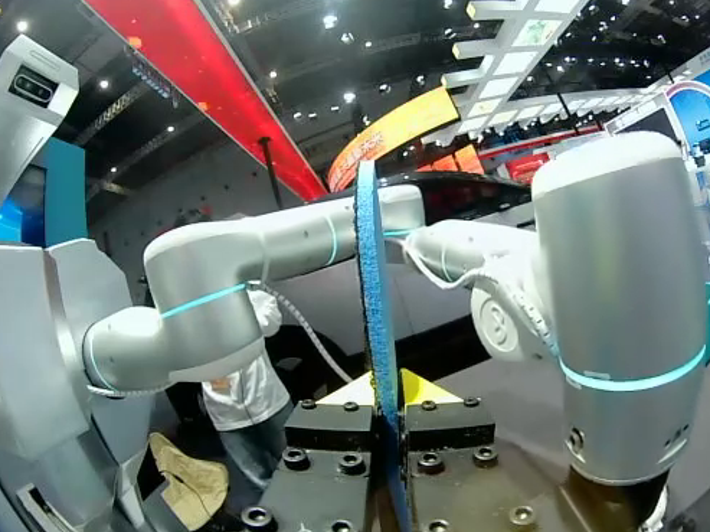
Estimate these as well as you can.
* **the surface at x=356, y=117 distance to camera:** 255.4 inches
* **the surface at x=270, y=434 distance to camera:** 45.7 inches
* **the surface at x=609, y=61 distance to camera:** 179.4 inches
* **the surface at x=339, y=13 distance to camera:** 156.6 inches
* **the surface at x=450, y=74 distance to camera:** 229.0 inches
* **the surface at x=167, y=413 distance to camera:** 106.9 inches
